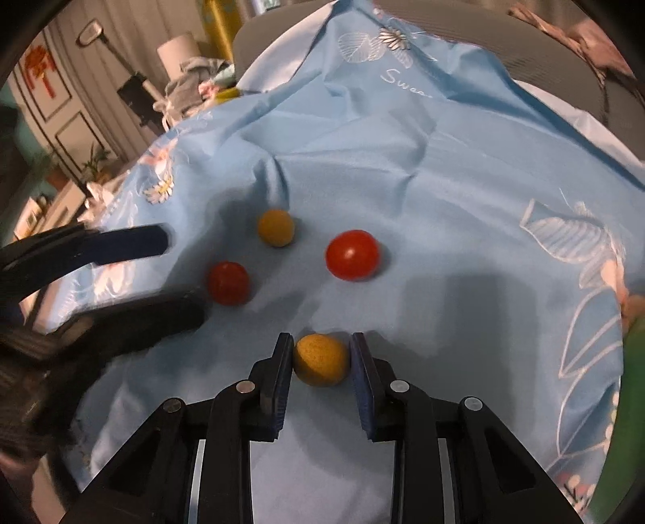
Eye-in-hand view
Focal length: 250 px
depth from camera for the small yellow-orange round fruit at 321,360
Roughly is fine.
10 centimetres
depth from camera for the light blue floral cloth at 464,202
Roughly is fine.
14 centimetres
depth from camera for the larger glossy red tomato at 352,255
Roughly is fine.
13 centimetres
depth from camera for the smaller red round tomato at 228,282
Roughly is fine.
14 centimetres
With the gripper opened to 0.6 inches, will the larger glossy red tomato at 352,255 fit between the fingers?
No
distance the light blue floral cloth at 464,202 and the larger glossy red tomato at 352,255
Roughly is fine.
8 centimetres
